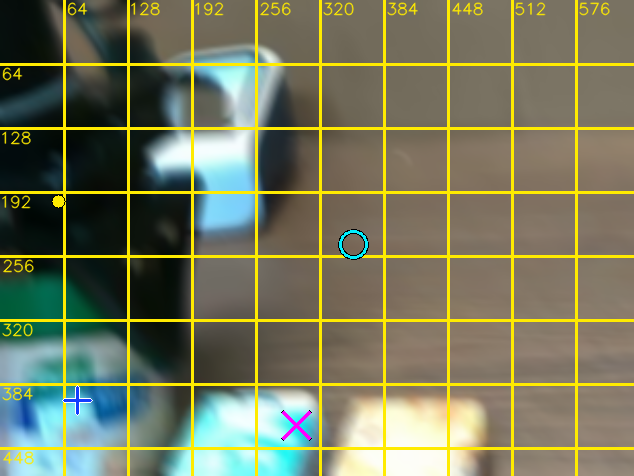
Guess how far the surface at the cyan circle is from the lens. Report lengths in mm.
548 millimetres

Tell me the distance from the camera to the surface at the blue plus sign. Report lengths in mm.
350 millimetres

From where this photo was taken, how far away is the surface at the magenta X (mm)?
370 millimetres

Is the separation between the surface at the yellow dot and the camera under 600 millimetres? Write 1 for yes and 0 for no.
1

